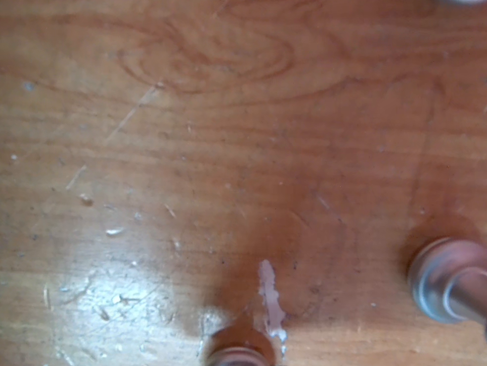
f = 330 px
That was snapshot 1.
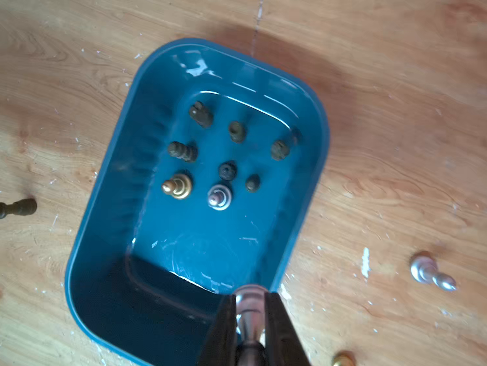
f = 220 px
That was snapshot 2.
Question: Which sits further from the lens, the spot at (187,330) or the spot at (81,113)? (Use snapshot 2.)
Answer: the spot at (81,113)

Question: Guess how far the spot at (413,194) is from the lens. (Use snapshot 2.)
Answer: 22.2cm

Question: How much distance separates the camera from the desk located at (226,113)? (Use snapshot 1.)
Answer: 9.3cm

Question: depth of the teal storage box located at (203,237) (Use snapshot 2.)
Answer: 24.2cm

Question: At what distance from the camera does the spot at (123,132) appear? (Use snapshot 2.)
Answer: 18.7cm

